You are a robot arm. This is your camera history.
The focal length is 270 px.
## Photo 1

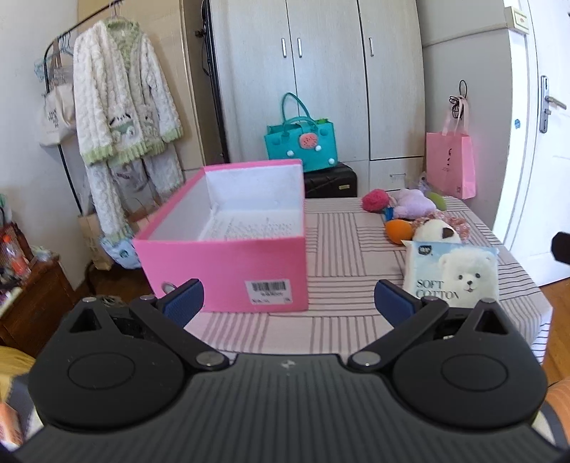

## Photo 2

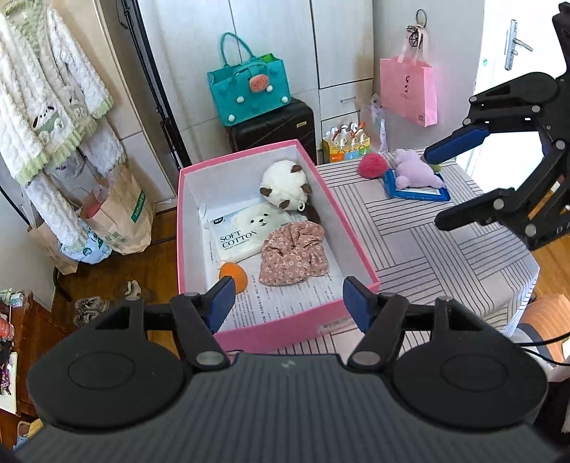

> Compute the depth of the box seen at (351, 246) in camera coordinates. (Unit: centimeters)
Around 30.4 cm.
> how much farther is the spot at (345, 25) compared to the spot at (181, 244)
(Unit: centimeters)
By about 67.3 cm.
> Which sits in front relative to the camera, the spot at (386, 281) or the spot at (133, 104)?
The spot at (386, 281) is nearer.
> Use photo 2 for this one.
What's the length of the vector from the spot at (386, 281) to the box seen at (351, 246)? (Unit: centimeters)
approx 10.9 cm
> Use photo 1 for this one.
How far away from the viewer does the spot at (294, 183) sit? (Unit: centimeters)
It's about 52.4 cm away.
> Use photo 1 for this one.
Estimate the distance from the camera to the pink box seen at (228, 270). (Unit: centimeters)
Depth: 28.2 cm.
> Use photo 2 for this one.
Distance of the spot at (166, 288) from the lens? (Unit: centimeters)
Estimated at 113.2 cm.
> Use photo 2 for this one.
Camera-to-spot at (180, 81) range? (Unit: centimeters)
Estimated at 92.1 cm.
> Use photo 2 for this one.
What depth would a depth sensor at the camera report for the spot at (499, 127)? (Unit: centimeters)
The camera is 14.1 cm from the spot at (499, 127).
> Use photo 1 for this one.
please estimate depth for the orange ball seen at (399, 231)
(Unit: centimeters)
40.7 cm from the camera.
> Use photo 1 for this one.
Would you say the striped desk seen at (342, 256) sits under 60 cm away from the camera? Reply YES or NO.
YES
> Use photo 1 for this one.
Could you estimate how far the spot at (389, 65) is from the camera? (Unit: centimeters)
Depth: 109.1 cm.
